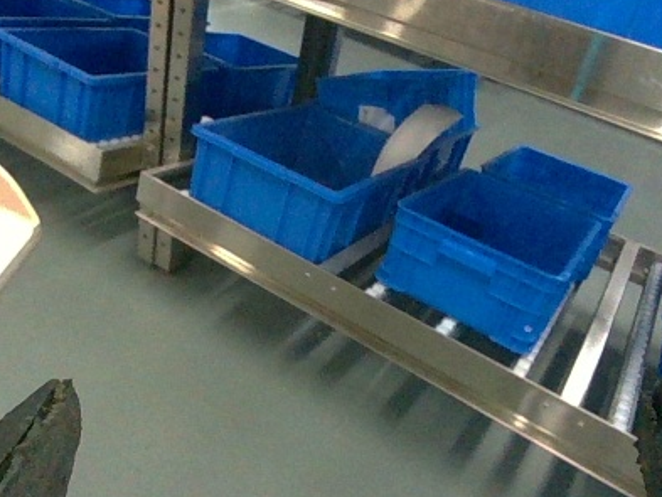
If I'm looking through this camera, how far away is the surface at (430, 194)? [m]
1.44m
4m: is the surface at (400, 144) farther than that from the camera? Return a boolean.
false
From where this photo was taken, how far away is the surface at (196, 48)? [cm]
146cm
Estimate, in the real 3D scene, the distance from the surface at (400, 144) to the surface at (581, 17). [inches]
29in
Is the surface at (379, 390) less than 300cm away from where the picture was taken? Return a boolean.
true
